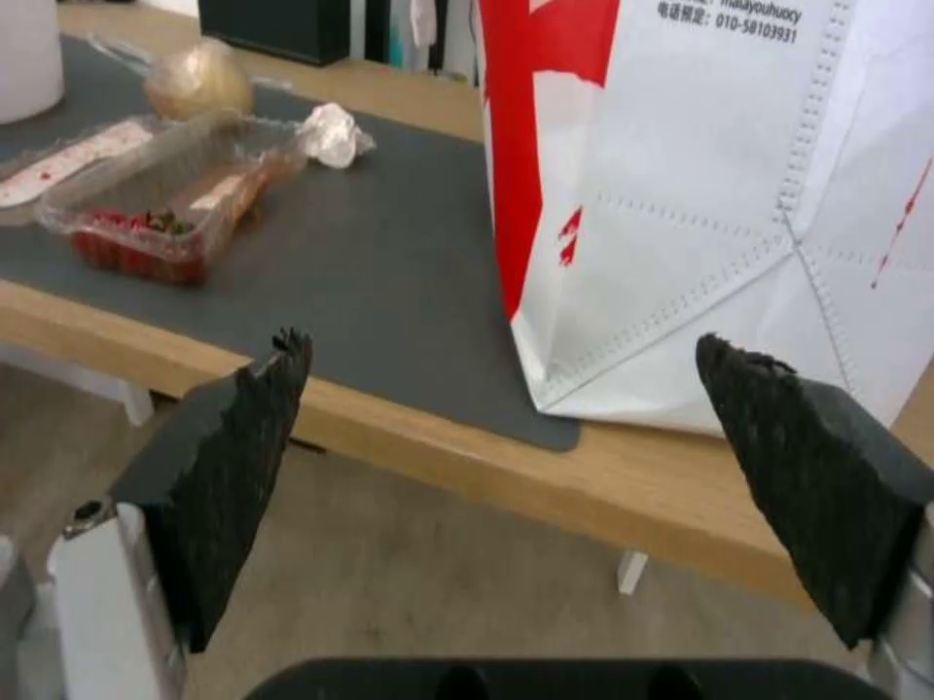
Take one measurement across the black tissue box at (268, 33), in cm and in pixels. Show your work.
Physical span ≈ 23.0 cm
Opposite edges: (202, 33), (349, 33)
Span in pixels = 349 - 202 = 147 px
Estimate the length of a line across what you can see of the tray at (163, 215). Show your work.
Physical span ≈ 17.1 cm
Opposite edges: (81, 258), (298, 147)
Span in pixels = sqrt((298 - 81)^2 + (258 - 147)^2) = 244 px
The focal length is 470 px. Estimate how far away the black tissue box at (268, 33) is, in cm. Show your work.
Depth = focal length * physical span / span in pixels = 470 * 23.0 / 147 = 73.5 cm
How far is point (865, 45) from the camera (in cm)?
18.4
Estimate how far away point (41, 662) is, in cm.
6.2
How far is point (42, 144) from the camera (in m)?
0.396
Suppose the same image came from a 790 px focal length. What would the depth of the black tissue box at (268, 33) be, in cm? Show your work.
Depth = focal length * physical span / span in pixels = 790 * 23.0 / 147 = 123.6 cm
